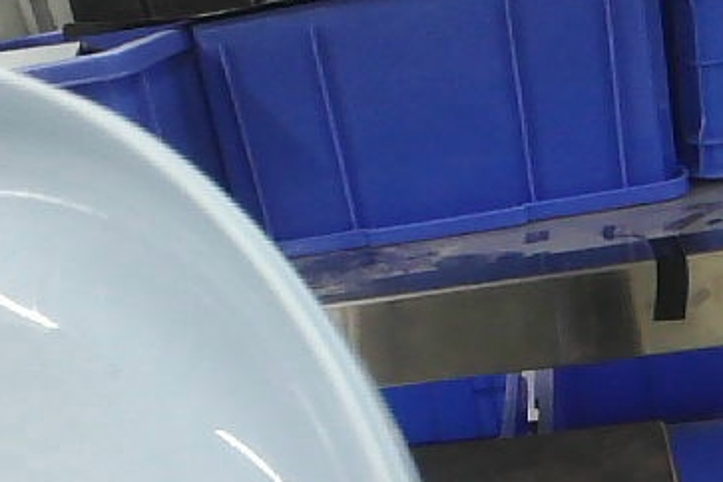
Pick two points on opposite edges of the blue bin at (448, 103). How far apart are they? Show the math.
Real span ≈ 33.5 cm
Edges: (222, 142), (663, 67)
Span in pixels = sqrt((663 - 222)^2 + (142 - 67)^2) = 447 px
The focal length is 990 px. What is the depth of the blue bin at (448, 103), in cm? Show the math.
Depth = focal length * real span / span in pixels = 990 * 33.5 / 447 = 74.2 cm
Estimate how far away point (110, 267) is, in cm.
14.4
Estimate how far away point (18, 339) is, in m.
0.15
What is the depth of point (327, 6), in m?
0.71
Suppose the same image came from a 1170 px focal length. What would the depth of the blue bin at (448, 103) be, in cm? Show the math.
Depth = focal length * real span / span in pixels = 1170 * 33.5 / 447 = 87.7 cm
